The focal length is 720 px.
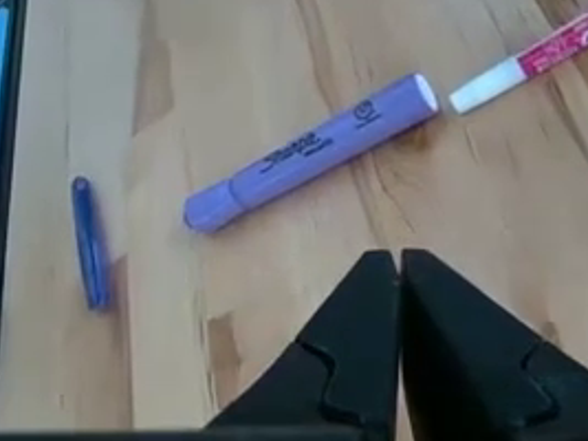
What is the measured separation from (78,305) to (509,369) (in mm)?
322

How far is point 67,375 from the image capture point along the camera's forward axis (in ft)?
1.139

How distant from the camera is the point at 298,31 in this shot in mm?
343

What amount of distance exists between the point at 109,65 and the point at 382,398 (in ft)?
1.335

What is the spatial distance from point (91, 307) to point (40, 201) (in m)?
0.103

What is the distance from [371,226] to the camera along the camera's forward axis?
274 millimetres

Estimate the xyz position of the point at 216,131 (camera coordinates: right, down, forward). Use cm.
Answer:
(-3.7, -4.4, 35.2)

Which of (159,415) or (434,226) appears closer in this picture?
(434,226)

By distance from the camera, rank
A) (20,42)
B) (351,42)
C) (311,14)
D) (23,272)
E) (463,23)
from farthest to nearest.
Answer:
(20,42)
(23,272)
(311,14)
(351,42)
(463,23)

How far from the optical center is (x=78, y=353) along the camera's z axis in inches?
13.75

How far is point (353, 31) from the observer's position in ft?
1.049

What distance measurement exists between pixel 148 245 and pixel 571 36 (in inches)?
8.35

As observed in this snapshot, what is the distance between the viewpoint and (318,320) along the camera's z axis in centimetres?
8.1

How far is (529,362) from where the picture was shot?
6.9 cm

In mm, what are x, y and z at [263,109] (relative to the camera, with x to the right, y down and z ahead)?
(-14, -53, 336)

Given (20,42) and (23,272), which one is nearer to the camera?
(23,272)

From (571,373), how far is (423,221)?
195 millimetres

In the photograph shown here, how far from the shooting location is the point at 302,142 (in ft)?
0.953

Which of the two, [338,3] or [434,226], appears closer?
[434,226]

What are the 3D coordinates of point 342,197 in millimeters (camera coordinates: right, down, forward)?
(20, -10, 288)

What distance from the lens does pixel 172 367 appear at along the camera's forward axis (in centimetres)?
30.9

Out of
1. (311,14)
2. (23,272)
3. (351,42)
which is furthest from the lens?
(23,272)

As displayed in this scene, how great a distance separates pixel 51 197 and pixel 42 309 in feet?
0.229
